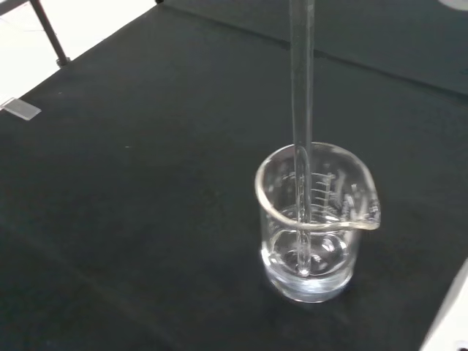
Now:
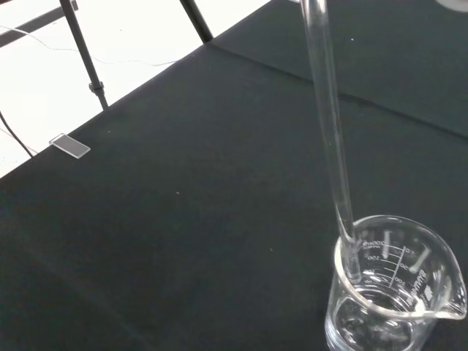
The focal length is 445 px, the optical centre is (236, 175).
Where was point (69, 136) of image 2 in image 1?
[20, 99]
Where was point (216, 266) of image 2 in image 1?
[164, 212]
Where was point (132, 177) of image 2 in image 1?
[82, 135]
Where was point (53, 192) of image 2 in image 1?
[3, 153]
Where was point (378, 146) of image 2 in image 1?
[324, 93]
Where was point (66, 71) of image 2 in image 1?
[37, 52]
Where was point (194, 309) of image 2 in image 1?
[140, 252]
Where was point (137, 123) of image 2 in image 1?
[88, 83]
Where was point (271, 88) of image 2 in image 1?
[223, 44]
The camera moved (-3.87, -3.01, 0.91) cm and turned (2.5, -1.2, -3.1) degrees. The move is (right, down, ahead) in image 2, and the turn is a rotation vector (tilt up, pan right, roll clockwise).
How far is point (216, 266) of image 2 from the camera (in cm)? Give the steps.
Match in image 1: (164, 212)
Lens distortion: small
Without the rotation = (164, 212) rotated by (-2.5, 1.2, 3.1) degrees = (171, 228)
Disparity in x = 171 - 216 = -45 px
Pixels from centre = 171 - 236 = -65 px
Depth = (focal length × move right - pixels from centre × move ahead) / disparity = (445 × (-3.87) - (-65) × 0.91) / (-45) = (-1722.15 - (-59.15)) / (-45) = -1663 / (-45) = 37.0 cm
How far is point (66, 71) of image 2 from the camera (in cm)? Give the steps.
Match in image 1: (37, 52)
Lens distortion: small
Without the rotation = (37, 52) rotated by (-2.5, 1.2, 3.1) degrees = (57, 64)
Disparity in x = 57 - 66 = -9 px, too small to triangulate
Estimated depth ≈ 192.3 cm
